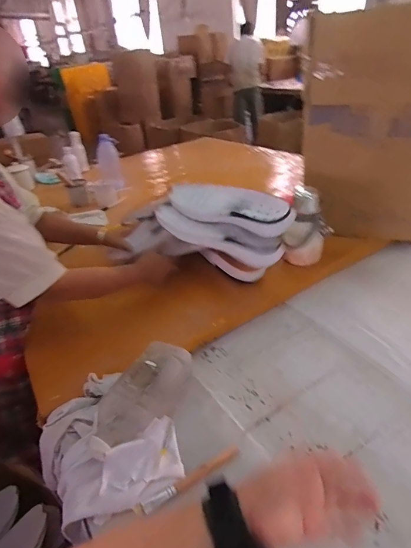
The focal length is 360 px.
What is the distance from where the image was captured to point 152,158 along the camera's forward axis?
2013mm

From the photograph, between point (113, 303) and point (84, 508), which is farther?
point (113, 303)

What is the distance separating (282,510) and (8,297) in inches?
24.04

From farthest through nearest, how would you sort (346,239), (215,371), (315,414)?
(346,239), (215,371), (315,414)

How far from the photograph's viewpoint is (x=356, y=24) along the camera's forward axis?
754mm

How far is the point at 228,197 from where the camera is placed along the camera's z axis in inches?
32.57

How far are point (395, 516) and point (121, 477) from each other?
0.386m

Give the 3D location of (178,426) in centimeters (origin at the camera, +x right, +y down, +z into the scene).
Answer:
(-4.6, 25.8, 60.8)

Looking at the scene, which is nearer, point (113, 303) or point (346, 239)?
point (113, 303)

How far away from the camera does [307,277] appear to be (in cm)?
98.8

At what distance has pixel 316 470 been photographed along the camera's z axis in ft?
1.216

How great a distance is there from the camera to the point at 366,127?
0.851m

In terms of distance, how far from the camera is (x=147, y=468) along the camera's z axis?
53.2 cm

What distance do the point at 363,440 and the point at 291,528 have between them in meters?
0.263

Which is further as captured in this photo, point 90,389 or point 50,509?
point 50,509

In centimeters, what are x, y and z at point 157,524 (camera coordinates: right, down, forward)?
(-5.0, 26.1, 37.3)

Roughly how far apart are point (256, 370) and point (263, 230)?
0.980 ft

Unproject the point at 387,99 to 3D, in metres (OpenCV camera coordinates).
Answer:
(0.408, -0.390, 0.818)

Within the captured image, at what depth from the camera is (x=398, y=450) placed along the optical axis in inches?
22.04

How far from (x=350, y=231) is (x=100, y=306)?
673 millimetres

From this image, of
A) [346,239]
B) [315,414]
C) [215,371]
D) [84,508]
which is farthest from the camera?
[346,239]

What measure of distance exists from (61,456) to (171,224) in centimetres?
51.4

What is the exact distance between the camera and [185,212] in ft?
2.839
